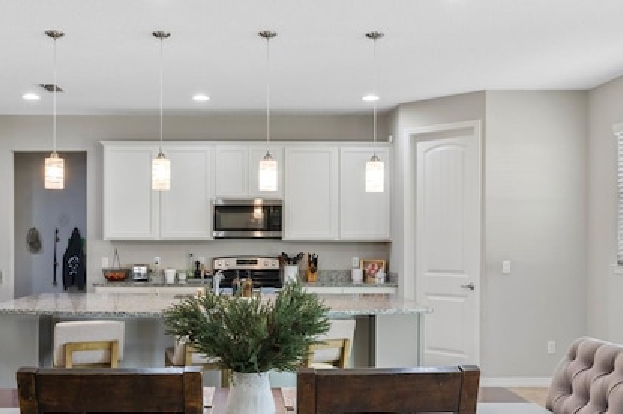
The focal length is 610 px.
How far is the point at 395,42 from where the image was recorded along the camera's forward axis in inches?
160

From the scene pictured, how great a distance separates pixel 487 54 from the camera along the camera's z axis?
14.4 feet

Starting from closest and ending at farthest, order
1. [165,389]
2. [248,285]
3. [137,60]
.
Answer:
[165,389], [248,285], [137,60]

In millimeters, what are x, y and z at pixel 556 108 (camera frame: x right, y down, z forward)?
(2071, -831, 5468)

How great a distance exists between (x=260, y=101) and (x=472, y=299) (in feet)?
8.55

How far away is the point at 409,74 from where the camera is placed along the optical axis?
4.85 metres

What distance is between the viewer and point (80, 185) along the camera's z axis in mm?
7367

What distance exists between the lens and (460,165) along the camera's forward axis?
5.62 meters

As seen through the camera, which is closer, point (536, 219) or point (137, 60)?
point (137, 60)

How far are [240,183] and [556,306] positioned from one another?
10.1 feet

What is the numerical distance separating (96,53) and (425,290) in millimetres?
3523

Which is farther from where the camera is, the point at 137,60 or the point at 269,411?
the point at 137,60

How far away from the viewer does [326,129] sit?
21.2 feet

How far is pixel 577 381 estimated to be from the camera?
6.66 feet

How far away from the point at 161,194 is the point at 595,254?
393 centimetres

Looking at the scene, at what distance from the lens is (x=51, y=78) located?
15.7 feet

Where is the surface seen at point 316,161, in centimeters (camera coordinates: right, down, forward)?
(4, -45, 612)

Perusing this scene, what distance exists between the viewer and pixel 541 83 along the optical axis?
204 inches

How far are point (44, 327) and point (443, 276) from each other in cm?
351

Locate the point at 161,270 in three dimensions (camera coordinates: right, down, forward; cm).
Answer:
(-156, 66, 621)

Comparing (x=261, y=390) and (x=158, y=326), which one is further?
(x=158, y=326)

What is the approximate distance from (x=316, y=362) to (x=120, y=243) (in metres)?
3.45

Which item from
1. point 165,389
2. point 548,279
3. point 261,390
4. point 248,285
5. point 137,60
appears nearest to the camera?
point 165,389
